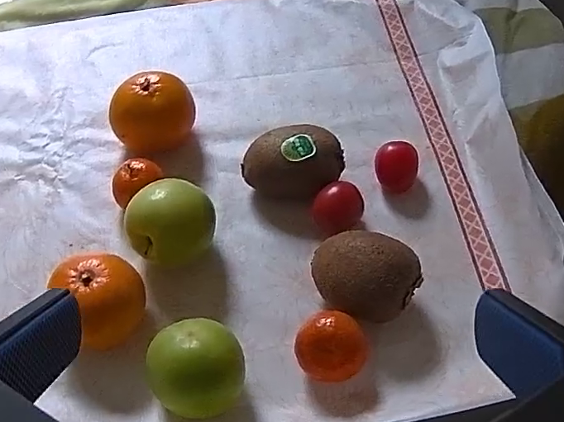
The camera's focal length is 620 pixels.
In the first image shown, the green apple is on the left.
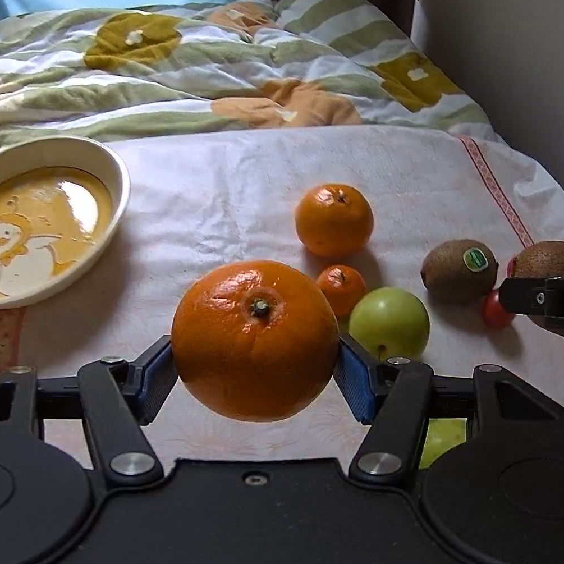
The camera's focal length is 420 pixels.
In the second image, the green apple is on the right.
